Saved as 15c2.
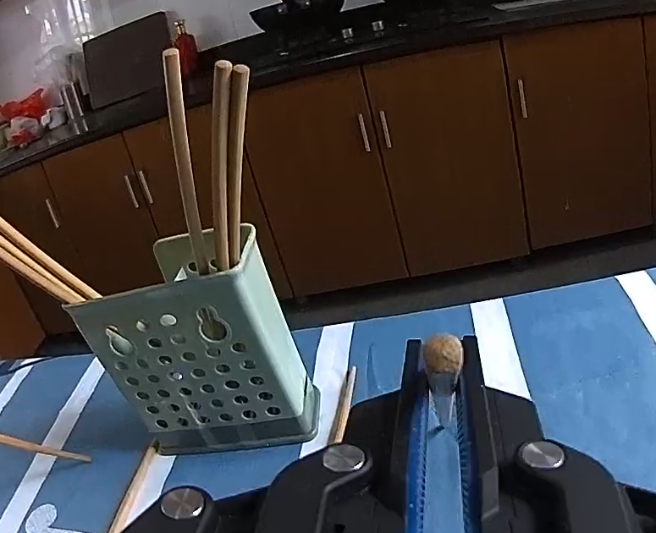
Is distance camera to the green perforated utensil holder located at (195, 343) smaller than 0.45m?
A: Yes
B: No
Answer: A
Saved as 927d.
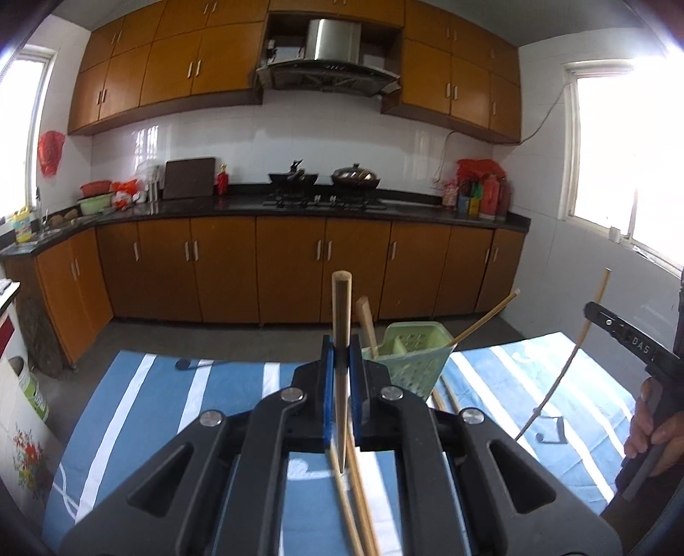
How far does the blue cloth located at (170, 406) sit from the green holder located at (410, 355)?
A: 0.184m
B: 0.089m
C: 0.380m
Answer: C
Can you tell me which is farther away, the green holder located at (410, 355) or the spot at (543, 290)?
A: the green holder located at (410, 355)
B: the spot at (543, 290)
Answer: B
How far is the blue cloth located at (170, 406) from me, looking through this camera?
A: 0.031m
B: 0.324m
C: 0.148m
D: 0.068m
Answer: B
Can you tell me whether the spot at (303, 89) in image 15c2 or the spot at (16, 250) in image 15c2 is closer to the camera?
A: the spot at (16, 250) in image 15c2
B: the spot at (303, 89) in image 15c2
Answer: A
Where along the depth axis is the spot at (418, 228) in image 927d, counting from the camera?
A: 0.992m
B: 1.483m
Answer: B
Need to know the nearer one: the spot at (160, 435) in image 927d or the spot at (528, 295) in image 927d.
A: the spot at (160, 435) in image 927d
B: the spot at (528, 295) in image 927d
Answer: A
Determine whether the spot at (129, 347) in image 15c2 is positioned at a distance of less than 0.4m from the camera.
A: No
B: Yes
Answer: B
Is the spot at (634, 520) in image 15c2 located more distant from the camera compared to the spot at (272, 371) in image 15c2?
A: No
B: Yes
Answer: A
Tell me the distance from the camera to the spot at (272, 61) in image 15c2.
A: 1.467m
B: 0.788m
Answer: A
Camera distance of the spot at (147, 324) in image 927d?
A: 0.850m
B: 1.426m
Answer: B
